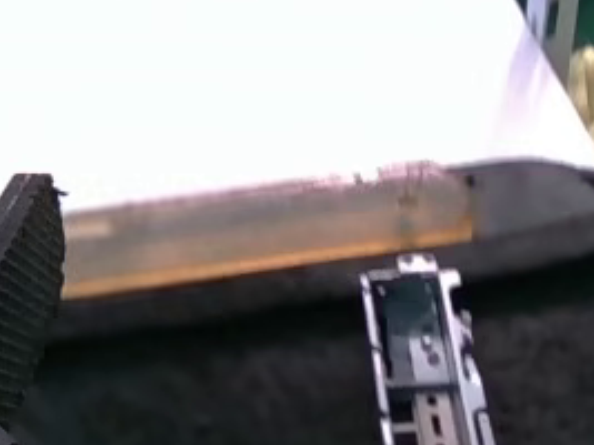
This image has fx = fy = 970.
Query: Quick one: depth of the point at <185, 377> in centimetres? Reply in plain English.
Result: The depth at the point at <185, 377> is 34.7 centimetres.
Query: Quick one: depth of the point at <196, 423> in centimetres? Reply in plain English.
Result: The depth at the point at <196, 423> is 33.5 centimetres.
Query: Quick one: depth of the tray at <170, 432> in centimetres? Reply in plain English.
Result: The depth at the tray at <170, 432> is 33.2 centimetres.
